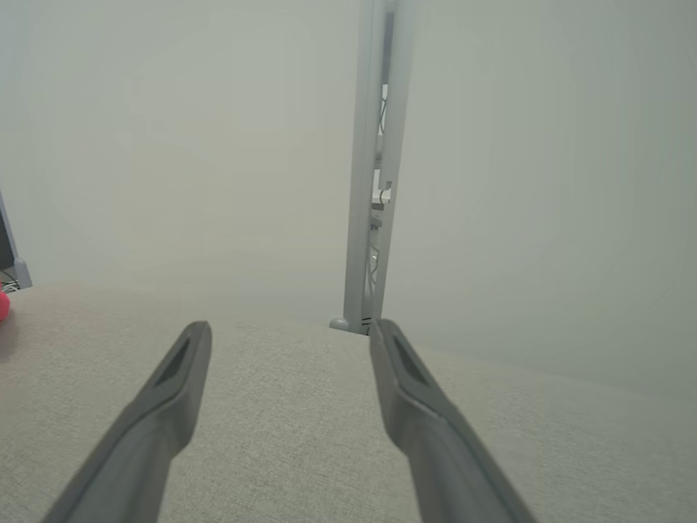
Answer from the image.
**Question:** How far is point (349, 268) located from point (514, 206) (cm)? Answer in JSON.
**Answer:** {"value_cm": 27.6}

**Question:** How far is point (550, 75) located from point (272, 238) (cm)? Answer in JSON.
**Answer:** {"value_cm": 48.6}

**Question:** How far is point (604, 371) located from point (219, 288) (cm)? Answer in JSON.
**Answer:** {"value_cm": 68.8}

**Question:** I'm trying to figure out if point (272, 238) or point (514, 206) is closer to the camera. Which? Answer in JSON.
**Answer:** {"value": "point (514, 206)"}

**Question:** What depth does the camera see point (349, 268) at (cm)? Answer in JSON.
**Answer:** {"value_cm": 72.0}

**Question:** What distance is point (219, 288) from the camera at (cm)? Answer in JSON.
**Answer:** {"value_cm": 81.0}

